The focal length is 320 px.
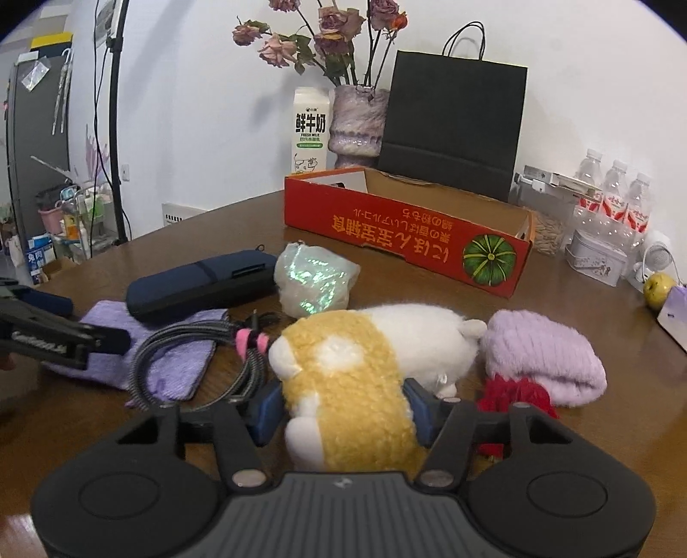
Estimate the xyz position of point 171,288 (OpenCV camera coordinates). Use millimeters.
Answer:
(-136, -17, 224)

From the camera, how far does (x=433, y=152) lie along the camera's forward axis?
1.682 feet

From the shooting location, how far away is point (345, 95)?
20.29 inches

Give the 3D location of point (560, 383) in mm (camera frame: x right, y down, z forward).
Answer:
(149, 51, 179)

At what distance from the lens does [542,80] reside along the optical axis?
0.417 metres

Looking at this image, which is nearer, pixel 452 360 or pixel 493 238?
pixel 452 360

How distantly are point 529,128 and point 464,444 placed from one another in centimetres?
66.8

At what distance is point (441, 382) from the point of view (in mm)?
146

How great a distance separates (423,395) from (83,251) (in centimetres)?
186.7

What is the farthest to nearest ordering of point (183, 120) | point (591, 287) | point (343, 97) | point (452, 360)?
point (183, 120) → point (343, 97) → point (591, 287) → point (452, 360)

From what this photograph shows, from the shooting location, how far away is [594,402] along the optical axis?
0.627 feet

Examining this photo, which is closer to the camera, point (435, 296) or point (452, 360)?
point (452, 360)

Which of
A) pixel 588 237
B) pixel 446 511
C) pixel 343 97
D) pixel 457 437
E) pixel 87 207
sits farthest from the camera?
pixel 87 207

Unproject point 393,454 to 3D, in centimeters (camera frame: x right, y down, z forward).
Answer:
(1.6, 4.9, 10.0)

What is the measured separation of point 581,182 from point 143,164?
4.986 feet

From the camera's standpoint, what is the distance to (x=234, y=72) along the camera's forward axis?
721mm

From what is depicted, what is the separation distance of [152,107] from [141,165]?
0.935 feet

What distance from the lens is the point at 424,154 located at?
1.706 ft

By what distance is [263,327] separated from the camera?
0.240 meters

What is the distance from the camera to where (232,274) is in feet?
0.807

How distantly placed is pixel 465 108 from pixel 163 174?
1142 millimetres

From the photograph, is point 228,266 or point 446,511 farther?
point 228,266

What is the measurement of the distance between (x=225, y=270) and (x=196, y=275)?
2.5cm
